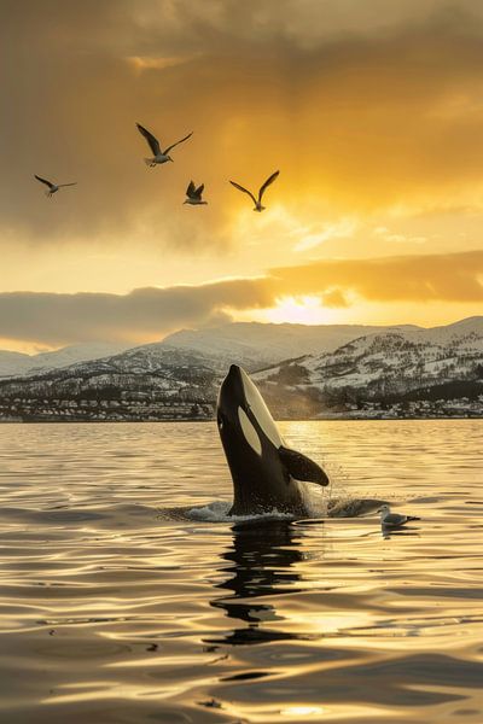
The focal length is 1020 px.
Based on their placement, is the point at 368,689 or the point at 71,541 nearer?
the point at 368,689

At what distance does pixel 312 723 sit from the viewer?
25.9 feet

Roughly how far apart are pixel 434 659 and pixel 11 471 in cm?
3510

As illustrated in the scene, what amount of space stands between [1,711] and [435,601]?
626 centimetres

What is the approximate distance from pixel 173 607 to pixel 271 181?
37.3 meters

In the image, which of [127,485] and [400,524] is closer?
[400,524]

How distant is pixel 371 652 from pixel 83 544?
9.64 m

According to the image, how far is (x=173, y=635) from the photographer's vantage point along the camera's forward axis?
35.8 ft

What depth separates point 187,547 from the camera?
18031mm

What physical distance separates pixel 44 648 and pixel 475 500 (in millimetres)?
18790

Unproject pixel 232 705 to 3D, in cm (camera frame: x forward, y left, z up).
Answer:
(830, 7, -281)

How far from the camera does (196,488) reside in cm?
3212

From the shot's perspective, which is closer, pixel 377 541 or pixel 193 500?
pixel 377 541

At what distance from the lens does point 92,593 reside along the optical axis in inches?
529

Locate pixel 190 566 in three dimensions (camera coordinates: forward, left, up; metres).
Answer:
(15.73, 0.79, -3.17)

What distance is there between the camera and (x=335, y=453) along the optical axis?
62688 millimetres

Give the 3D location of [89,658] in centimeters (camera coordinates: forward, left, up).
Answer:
(986, 147, -288)

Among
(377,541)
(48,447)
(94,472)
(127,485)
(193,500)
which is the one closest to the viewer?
(377,541)

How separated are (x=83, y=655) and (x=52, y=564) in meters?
6.37

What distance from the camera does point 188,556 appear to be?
1684 cm

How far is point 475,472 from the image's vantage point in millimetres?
39344

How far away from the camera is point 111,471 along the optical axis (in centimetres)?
4262

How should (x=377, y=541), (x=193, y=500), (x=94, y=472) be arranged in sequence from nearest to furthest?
1. (x=377, y=541)
2. (x=193, y=500)
3. (x=94, y=472)
